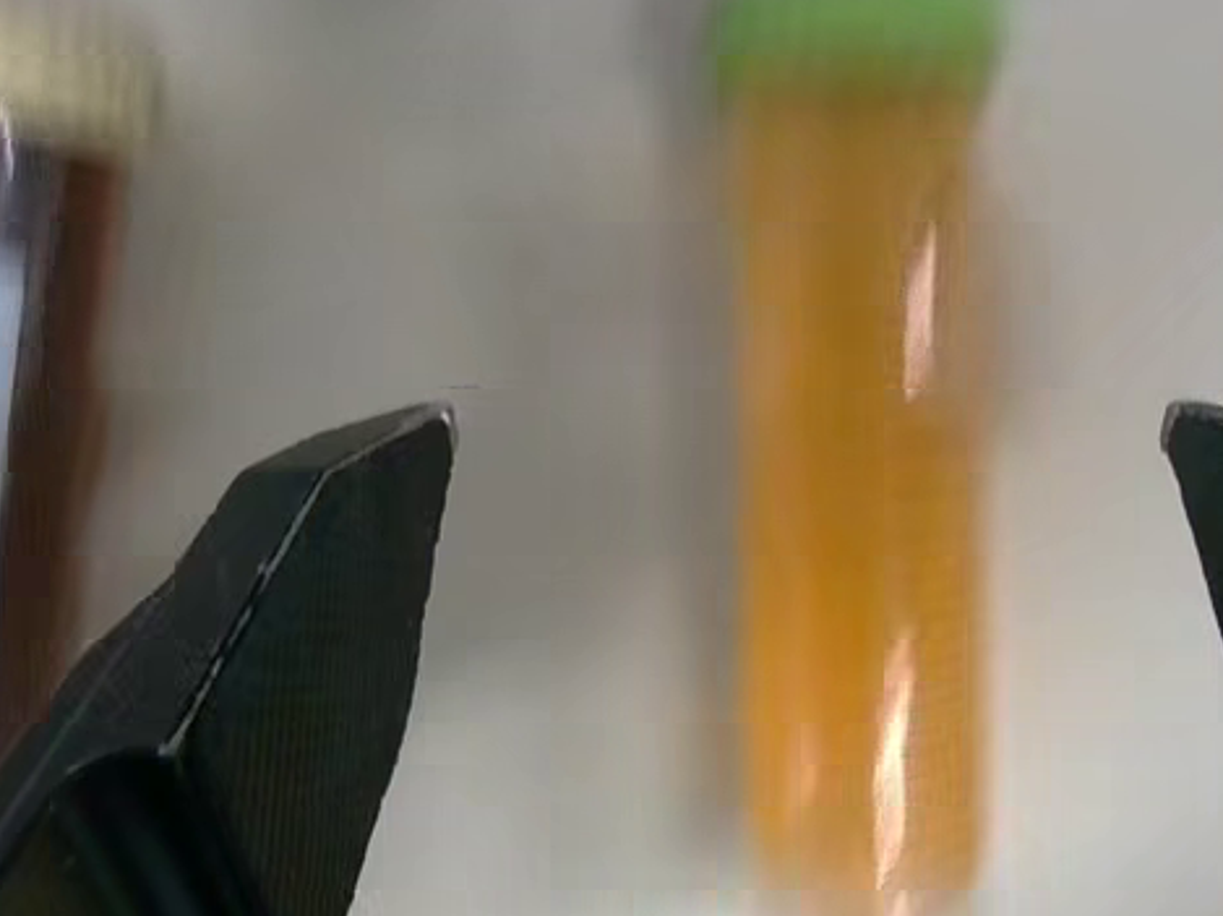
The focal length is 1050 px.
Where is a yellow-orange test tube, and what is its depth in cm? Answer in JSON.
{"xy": [854, 48], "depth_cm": 12.9}
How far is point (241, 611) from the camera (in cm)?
6.3
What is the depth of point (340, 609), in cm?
7.4
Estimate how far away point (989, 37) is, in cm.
13.4
